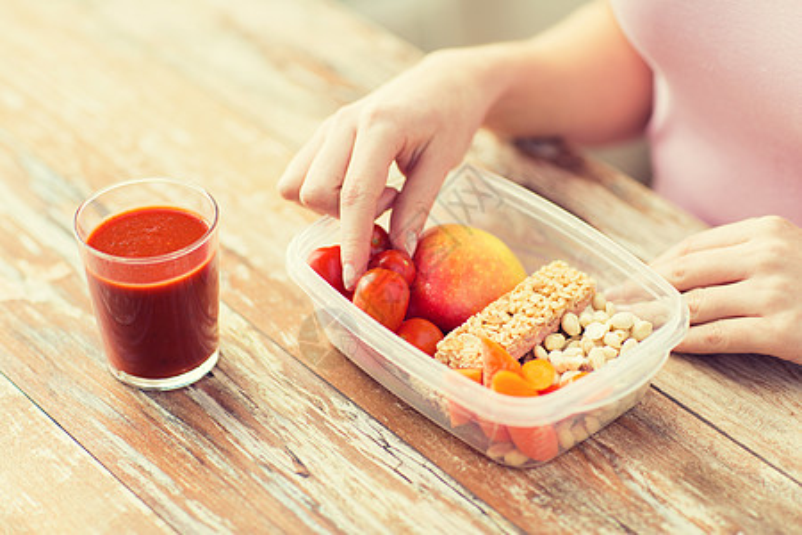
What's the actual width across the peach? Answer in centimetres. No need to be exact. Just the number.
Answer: 6
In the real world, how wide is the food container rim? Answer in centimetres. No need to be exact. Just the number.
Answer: 11
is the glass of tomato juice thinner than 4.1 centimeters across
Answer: no
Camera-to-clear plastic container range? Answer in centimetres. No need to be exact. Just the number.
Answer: 66
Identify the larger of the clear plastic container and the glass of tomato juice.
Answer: clear plastic container
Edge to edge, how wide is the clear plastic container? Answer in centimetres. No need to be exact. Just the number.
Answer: 13
